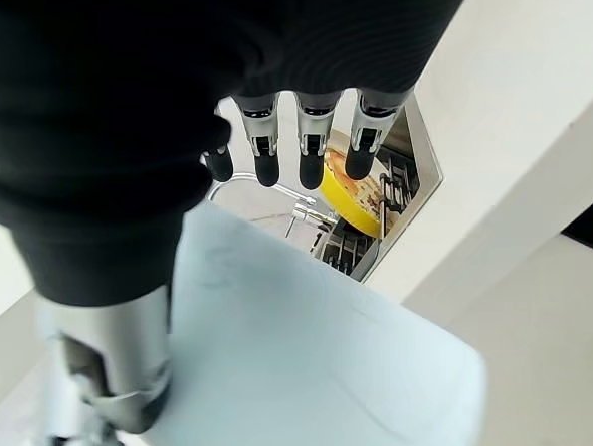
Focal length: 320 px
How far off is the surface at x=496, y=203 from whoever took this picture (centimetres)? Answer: 18.3 cm.
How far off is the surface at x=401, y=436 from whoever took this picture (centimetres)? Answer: 10.2 cm.
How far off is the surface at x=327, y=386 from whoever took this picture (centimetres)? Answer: 10.9 cm.
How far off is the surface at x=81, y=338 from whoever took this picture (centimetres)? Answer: 6.4 cm.
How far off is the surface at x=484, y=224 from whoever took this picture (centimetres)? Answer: 19.0 cm.
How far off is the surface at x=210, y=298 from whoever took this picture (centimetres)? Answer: 12.3 cm.
